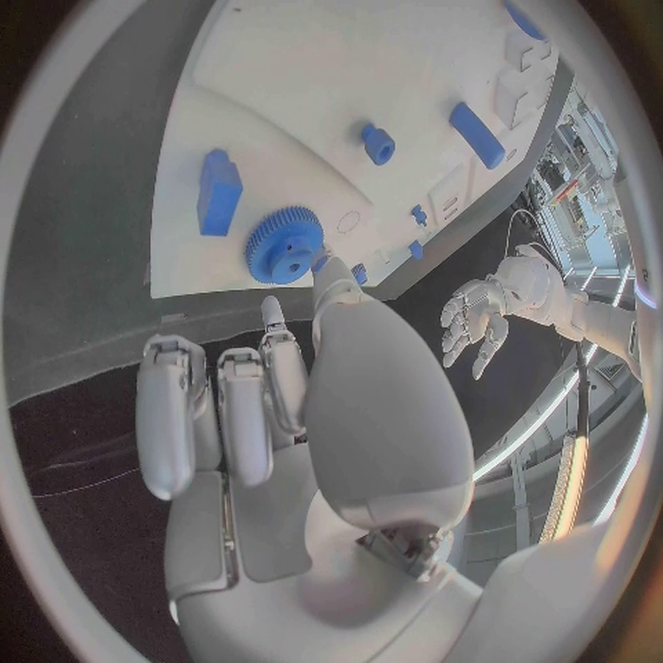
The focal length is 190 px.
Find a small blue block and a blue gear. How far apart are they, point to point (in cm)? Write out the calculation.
Small blue block: at (221, 187), depth ≈ 5.4 cm
Blue gear: at (283, 245), depth ≈ 11.8 cm
Offset in the image plane ≈ 1.1 cm
Depth offset = 11.8 - 5.4 = 6.4 cm
Distance = √(offset in the image plane² + depth offset²) = √(1.1² + 6.4²) = 6.5 cm
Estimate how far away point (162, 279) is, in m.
0.10
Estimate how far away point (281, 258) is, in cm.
12.0
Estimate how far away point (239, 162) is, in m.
0.07
